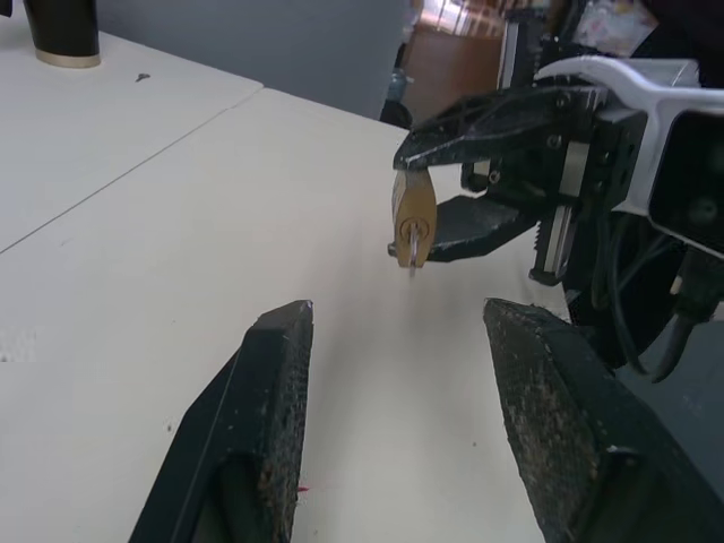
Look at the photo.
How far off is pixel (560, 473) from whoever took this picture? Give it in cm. Pixel (560, 473) sits about 6.7 centimetres away.
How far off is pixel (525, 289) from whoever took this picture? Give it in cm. Pixel (525, 289) sits about 37.1 centimetres away.
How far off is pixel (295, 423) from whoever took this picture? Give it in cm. Pixel (295, 423) sits about 7.5 centimetres away.
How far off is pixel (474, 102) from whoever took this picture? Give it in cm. Pixel (474, 102) sits about 14.6 centimetres away.
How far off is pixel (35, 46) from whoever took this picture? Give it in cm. Pixel (35, 46) sits about 54.4 centimetres away.
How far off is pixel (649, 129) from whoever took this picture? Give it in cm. Pixel (649, 129) sits about 15.3 centimetres away.
